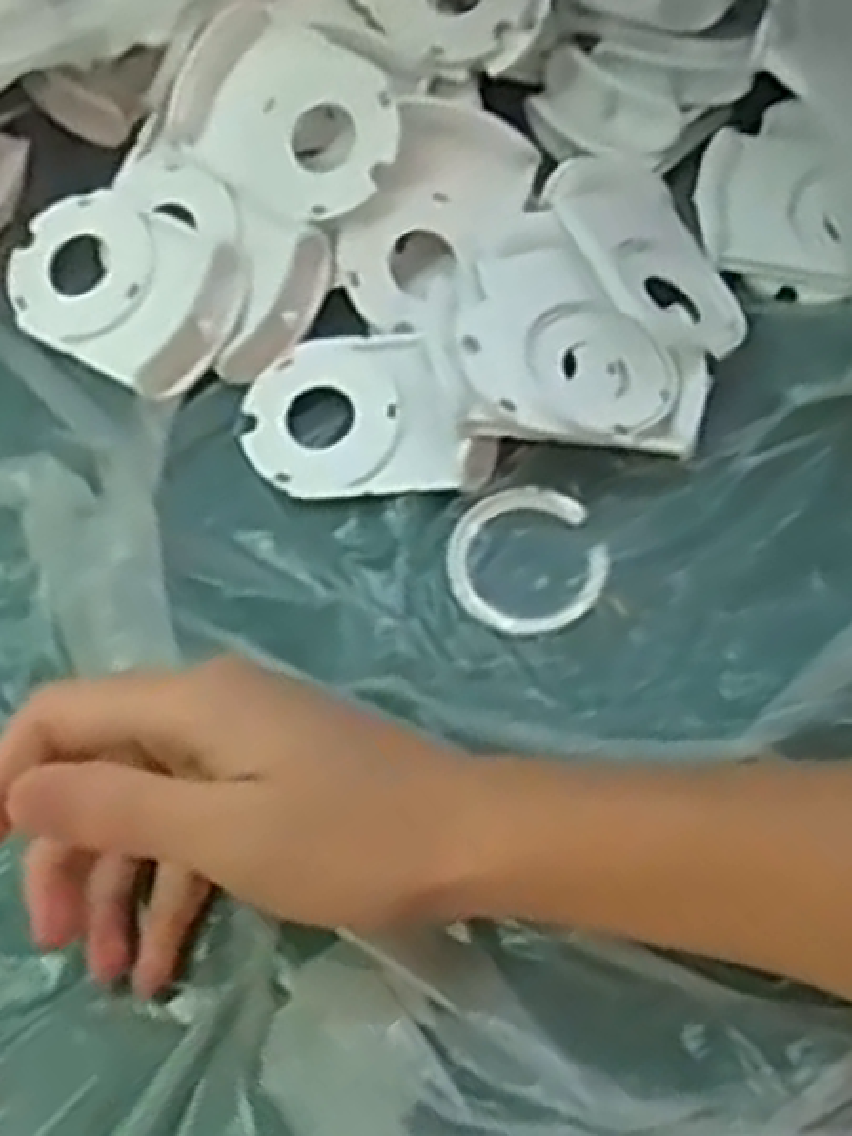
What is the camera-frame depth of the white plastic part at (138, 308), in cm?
46.3
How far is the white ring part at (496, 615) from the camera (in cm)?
43.1
